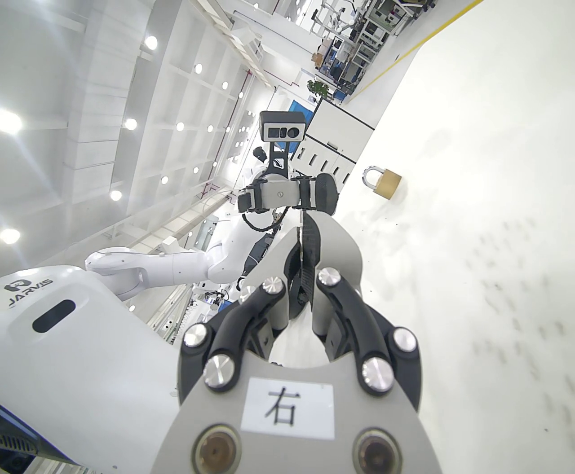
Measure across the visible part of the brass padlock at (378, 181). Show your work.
Physical size ≈ 4.1 cm
Opposite edges: (374, 191), (385, 169)
Size in the image = √((385 - 374)² + (191 - 169)²) = 25 px
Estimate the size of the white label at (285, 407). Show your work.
Physical size ≈ 2.2 cm
Opposite edges: (245, 404), (333, 412)
Size in the image = √((333 - 245)² + (412 - 404)²) = 88 px
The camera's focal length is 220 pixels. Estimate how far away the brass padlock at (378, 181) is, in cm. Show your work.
Distance = focal length × physical size / size in the image = 220 × 4.1 / 25 = 36.1 cm
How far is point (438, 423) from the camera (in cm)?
14.9
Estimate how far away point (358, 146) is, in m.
2.094
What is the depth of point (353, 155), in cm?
212.1
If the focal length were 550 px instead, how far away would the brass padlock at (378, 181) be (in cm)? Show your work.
Distance = focal length × physical size / size in the image = 550 × 4.1 / 25 = 90.2 cm
